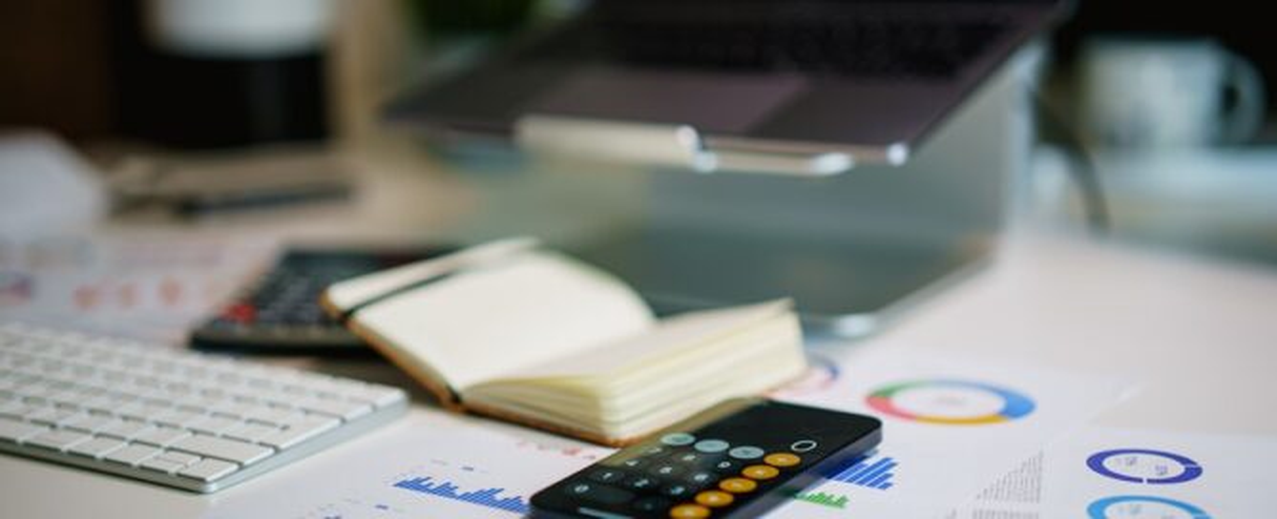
> How far away does the black calculator at <298, 302> sit from the point where this was shot?
90.8 cm
> How far away does the open notebook sit from the point where this was shot?
84.1 cm
> How far away does point <285, 418> sit from the point where this was shot?
77.1 cm
